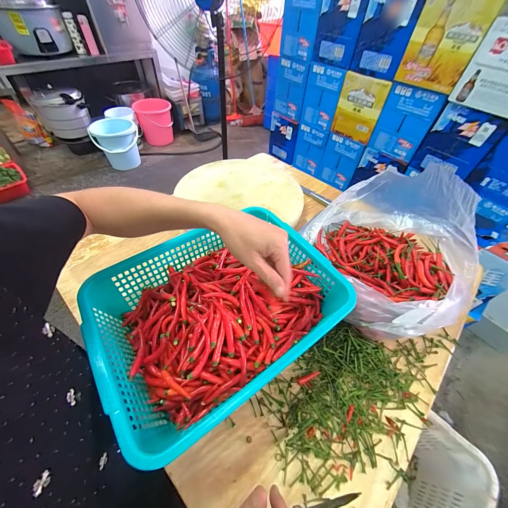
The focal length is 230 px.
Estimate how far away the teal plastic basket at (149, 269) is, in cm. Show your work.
Edges: (122, 455), (343, 276)
True span ≈ 50.6 cm
Span in the image = √((343 - 122)² + (455 - 276)²) = 284 px
Distance from the camera = focal length × true span / span in the image = 230 × 50.6 / 284 = 41.0 cm
